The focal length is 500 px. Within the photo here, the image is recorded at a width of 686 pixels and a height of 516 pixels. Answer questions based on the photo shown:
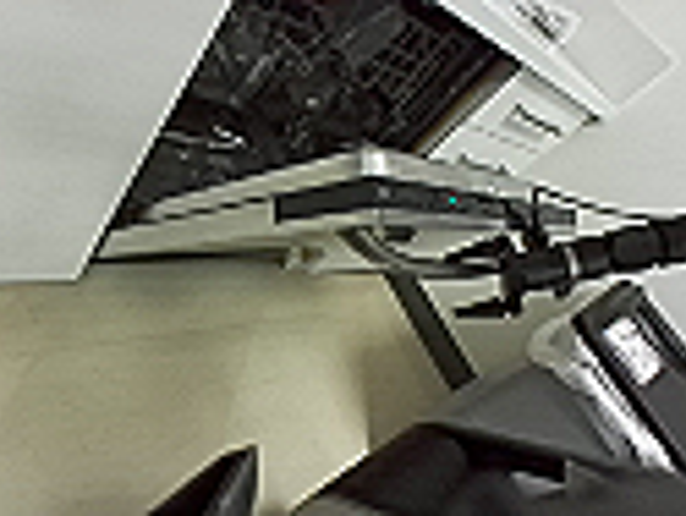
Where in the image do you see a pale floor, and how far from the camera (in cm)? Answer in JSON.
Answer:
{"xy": [74, 387], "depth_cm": 94.2}

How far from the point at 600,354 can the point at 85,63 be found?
90.0 cm

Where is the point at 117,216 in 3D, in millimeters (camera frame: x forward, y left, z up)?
(889, 406, 74)

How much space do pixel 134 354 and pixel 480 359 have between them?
3.513ft

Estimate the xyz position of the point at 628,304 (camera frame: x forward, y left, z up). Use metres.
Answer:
(0.961, -0.540, -0.089)

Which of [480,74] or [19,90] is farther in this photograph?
[480,74]

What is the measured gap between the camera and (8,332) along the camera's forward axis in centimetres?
92.7

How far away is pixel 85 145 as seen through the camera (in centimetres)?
70.1

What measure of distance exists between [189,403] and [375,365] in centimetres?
64.7

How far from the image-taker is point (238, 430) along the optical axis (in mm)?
1108

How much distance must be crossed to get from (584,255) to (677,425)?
0.393 m

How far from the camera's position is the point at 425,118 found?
1.130 m

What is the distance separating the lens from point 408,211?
0.547m

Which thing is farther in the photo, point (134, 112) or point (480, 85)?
point (480, 85)

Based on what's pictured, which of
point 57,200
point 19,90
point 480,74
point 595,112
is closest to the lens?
point 19,90

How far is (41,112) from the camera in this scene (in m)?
0.633

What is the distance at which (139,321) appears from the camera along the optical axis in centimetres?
112.2

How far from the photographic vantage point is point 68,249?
0.875m
